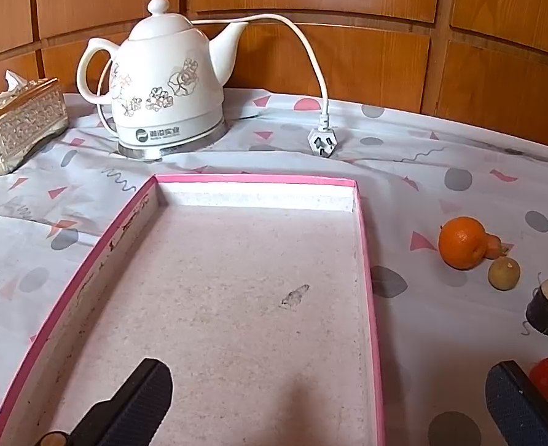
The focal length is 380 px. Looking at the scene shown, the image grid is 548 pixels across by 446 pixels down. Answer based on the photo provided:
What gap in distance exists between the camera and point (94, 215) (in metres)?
0.340

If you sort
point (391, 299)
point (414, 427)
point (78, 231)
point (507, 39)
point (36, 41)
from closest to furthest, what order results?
point (414, 427), point (391, 299), point (78, 231), point (507, 39), point (36, 41)

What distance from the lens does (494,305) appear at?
0.234 metres

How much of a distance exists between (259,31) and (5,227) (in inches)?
16.50

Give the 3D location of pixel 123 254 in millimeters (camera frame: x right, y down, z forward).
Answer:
(-120, 23, 282)

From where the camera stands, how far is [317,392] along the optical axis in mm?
184

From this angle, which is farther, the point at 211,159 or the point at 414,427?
the point at 211,159

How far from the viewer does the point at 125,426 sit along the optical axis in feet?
0.252

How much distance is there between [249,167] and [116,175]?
0.498 feet

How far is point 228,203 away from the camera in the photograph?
33.7 cm

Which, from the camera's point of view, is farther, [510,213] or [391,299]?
[510,213]

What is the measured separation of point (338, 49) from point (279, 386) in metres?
0.452

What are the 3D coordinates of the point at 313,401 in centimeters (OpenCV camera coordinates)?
(1.9, 9.2, 17.9)

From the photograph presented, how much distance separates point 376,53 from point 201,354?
44.6 cm

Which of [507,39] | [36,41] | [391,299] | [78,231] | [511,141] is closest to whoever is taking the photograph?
[391,299]

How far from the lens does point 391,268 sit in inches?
10.44

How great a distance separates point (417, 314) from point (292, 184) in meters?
0.153

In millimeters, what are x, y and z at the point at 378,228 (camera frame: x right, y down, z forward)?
(86, 4, 307)

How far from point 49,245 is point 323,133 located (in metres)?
0.312

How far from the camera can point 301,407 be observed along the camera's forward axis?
17.7 cm

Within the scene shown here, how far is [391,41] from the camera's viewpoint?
45.6 centimetres

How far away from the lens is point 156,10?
15.60 inches

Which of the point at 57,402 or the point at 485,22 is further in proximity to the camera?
the point at 485,22
